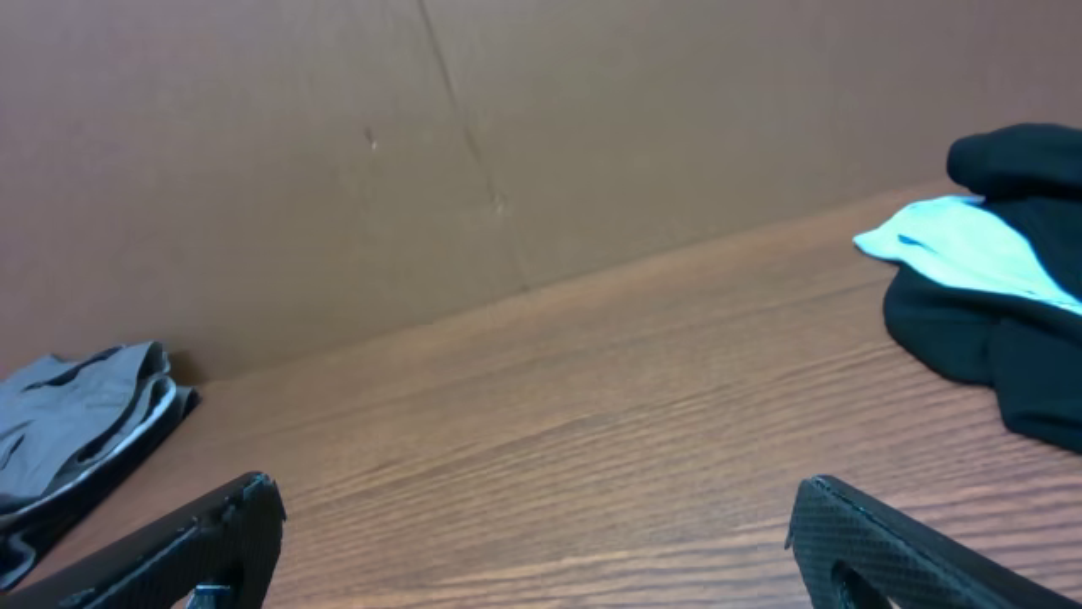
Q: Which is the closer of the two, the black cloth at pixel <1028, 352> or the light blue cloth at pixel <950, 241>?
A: black cloth
